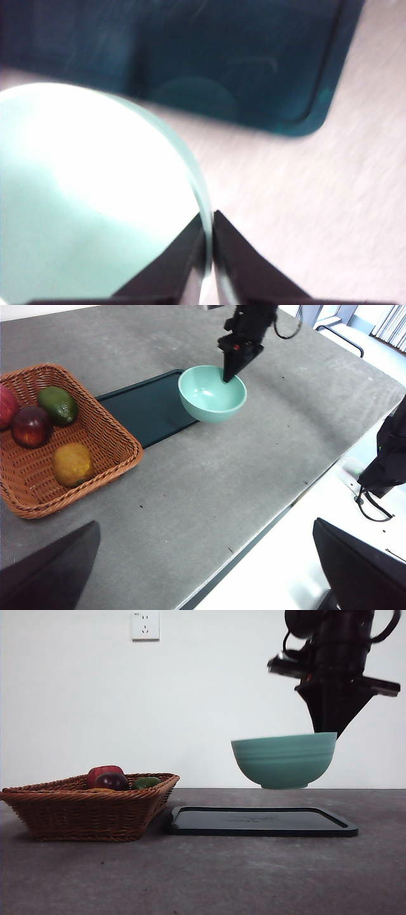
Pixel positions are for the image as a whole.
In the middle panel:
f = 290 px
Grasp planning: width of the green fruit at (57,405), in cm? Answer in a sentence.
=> The breadth of the green fruit at (57,405) is about 4.8 centimeters.
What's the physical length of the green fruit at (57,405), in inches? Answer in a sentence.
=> The estimate for the length of the green fruit at (57,405) is 2.9 inches.
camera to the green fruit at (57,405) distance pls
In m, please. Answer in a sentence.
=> In this image, the depth of the green fruit at (57,405) is roughly 0.490 meters.
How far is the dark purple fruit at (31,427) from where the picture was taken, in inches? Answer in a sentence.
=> The camera is separated from the dark purple fruit at (31,427) by 17.7 inches.
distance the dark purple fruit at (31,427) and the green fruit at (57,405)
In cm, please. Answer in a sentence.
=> The Euclidean distance from the dark purple fruit at (31,427) to the green fruit at (57,405) measures 6.0 centimeters.
